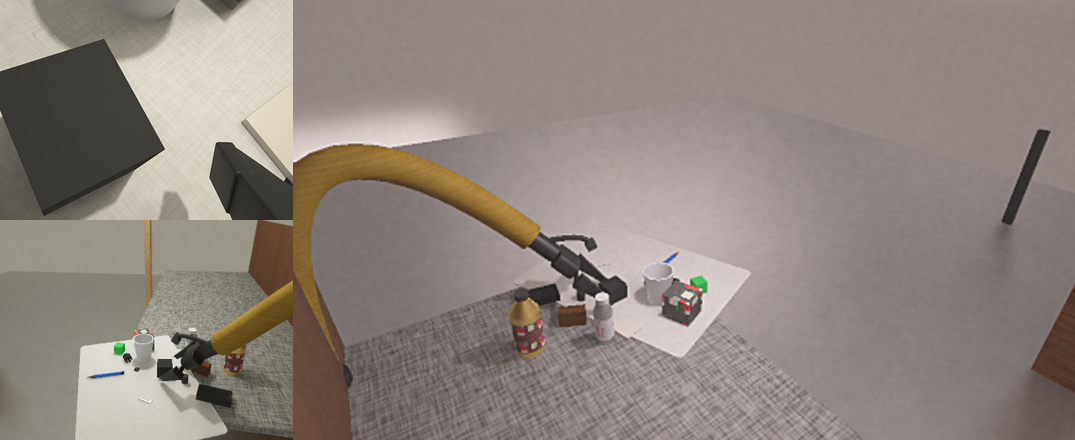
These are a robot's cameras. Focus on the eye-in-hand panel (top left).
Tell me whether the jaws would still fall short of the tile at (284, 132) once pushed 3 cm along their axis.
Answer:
yep
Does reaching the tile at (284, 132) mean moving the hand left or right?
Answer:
right
